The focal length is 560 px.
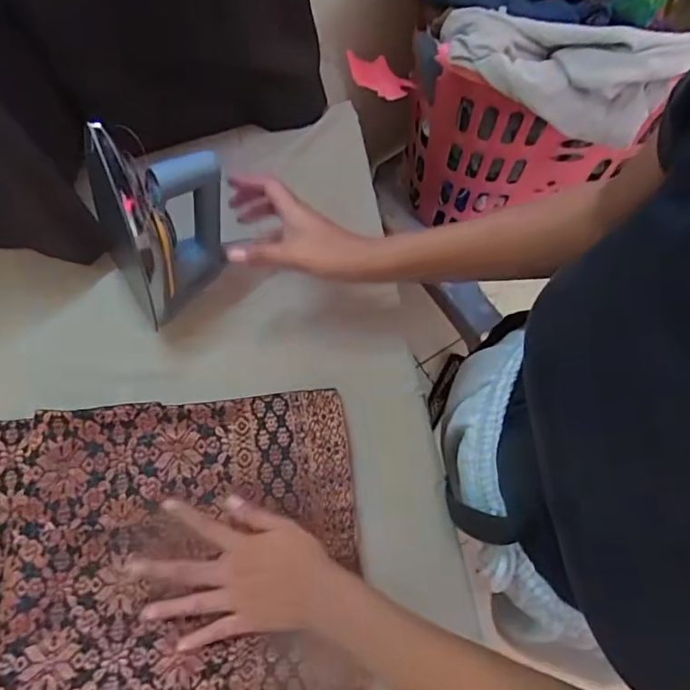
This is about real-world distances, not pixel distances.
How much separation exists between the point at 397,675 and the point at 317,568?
10.0 cm

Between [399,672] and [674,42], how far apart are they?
60.7 centimetres

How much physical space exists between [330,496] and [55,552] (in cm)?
24.0

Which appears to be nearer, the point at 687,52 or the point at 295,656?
the point at 295,656

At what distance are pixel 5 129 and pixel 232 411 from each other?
29.8 centimetres

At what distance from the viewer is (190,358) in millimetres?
560

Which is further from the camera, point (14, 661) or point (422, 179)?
point (422, 179)

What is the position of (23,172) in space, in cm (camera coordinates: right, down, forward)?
(-26.1, -14.1, 44.9)

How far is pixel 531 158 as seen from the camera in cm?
74.9

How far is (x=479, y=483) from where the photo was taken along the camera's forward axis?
1.486 ft

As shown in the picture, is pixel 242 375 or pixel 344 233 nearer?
pixel 344 233

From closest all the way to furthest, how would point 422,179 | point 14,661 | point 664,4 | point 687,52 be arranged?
point 14,661 < point 687,52 < point 664,4 < point 422,179

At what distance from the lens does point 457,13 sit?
0.626 m

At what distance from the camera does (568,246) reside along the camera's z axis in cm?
44.3

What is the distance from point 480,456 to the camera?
459 millimetres

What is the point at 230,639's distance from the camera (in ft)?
1.547

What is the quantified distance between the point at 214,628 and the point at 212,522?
85mm

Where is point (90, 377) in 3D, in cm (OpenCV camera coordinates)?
(-25.0, 3.2, 54.6)

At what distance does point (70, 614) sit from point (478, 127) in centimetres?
68.0

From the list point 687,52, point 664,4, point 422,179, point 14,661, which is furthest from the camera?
point 422,179

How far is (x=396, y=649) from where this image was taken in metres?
0.378

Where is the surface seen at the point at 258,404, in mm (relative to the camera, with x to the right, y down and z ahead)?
(-83, 57, 535)

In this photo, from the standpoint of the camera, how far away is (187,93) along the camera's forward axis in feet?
1.851
